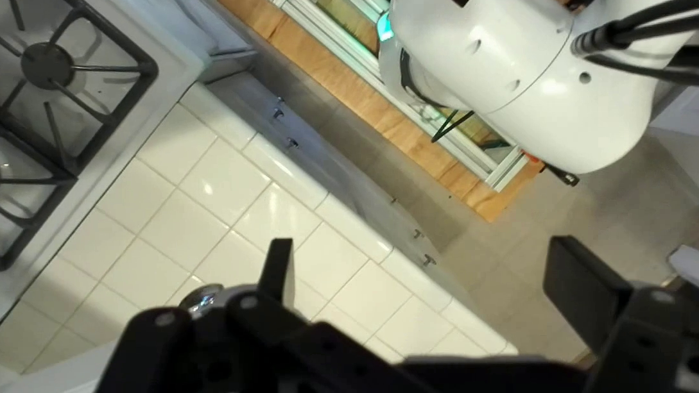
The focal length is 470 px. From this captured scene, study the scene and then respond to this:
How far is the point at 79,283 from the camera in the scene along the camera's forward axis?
0.810 m

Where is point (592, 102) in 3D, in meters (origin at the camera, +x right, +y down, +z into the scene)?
(0.195, -0.075, 0.384)

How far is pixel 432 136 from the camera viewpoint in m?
0.769

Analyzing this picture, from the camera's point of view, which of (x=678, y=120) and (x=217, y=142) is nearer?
(x=217, y=142)

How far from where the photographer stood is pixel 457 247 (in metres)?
1.872

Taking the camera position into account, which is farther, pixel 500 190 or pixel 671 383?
pixel 500 190

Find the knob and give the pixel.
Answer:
[201,297]

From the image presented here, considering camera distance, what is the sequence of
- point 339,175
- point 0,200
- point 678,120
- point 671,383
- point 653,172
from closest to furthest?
point 671,383
point 0,200
point 339,175
point 678,120
point 653,172

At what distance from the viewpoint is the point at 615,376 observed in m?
0.083

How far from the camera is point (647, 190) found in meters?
1.871

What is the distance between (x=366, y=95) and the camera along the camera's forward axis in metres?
0.763

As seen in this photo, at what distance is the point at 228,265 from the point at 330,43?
1.362 feet

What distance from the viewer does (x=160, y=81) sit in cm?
72.6

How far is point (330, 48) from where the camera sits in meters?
0.737

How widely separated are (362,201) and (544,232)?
116.6 cm

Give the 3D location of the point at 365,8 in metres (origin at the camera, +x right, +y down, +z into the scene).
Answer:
(0.024, -0.284, 0.711)

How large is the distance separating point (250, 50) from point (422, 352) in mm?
788

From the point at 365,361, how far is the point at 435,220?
1769 mm
